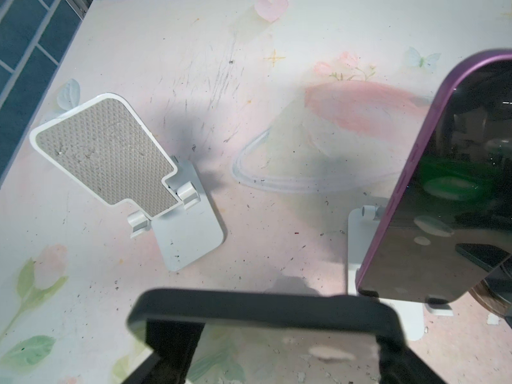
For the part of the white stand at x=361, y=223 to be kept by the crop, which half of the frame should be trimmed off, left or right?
Left.

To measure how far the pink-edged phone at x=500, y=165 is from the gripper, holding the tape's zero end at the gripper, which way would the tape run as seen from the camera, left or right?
Right.

